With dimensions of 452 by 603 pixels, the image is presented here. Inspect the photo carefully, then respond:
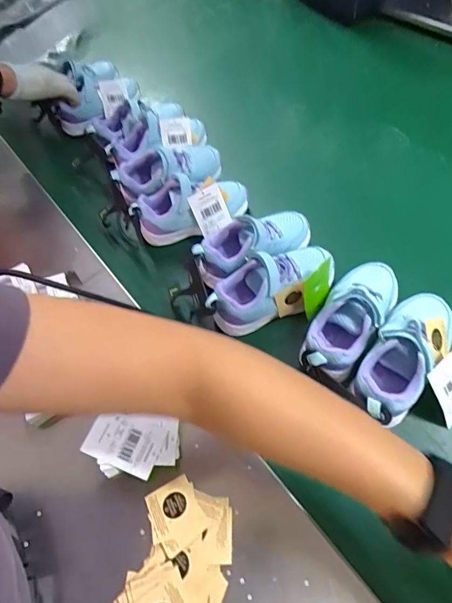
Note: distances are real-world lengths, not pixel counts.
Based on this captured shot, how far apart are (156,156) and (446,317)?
452 mm

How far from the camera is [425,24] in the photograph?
71.3 centimetres

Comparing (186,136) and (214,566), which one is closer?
(214,566)

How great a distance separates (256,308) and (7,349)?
31.4 cm

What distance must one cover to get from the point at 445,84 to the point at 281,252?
0.59 metres

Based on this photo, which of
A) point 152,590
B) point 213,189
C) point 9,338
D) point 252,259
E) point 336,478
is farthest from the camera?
point 213,189

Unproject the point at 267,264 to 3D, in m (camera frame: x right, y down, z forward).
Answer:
(0.050, -0.045, 0.465)

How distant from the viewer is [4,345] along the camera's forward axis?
7.16 inches

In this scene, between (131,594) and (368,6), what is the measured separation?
3.397 feet

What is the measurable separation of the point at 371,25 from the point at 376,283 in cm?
63.0

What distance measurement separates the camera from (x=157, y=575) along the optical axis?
33.6cm

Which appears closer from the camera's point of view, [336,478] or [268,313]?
[336,478]

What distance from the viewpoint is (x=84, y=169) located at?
64.8 cm

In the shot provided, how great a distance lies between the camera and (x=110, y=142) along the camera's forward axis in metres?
0.63

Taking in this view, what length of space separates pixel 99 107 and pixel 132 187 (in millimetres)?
294

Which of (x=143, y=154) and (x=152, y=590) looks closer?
(x=152, y=590)

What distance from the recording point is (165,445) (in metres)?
0.39

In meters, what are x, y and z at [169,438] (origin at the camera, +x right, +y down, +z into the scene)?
(-0.057, 0.139, 0.392)

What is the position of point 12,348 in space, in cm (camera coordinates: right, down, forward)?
(-10.1, 2.2, 18.4)

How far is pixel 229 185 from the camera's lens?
0.57 metres

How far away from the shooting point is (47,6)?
0.71 meters

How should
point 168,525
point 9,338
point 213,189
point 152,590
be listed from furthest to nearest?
1. point 213,189
2. point 168,525
3. point 152,590
4. point 9,338

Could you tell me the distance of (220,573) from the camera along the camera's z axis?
0.34m
